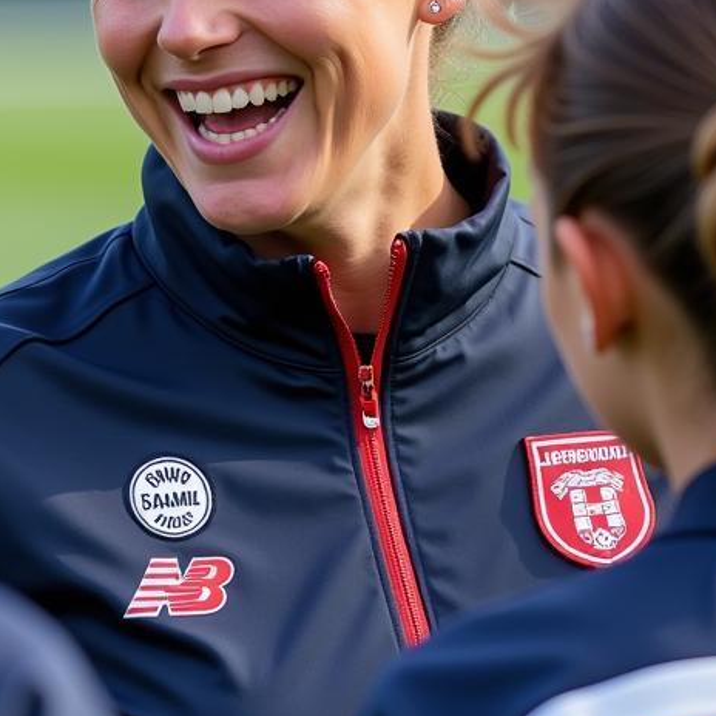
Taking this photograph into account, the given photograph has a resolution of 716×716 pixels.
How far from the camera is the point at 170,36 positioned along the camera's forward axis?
6.42 metres

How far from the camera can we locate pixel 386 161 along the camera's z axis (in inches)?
264

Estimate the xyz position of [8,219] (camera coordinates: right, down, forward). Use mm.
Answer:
(-2293, -906, 33873)

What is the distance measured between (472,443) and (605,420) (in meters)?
1.54

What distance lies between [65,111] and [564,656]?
42.4m

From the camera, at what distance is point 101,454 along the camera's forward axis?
5847 millimetres

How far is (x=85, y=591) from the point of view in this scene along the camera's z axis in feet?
18.6

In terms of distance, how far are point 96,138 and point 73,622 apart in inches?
1426

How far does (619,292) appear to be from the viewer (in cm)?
428

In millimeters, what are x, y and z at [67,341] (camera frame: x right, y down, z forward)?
(-338, -19, 6008)

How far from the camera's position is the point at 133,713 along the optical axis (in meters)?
5.58

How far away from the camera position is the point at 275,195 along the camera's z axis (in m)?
6.32

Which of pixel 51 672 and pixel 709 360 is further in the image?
pixel 709 360

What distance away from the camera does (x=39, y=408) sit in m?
5.88

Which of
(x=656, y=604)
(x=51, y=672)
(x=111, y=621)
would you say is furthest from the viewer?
(x=111, y=621)

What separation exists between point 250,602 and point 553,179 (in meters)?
1.40

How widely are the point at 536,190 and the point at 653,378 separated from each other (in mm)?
288

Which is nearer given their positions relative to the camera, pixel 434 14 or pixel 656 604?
pixel 656 604

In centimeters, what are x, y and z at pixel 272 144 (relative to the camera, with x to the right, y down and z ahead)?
(-11, -27, 641)

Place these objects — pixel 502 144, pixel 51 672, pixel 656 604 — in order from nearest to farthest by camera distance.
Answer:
pixel 51 672
pixel 656 604
pixel 502 144

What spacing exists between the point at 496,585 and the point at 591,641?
70.8 inches

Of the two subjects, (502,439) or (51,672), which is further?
(502,439)

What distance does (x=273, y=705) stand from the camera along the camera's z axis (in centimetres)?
558
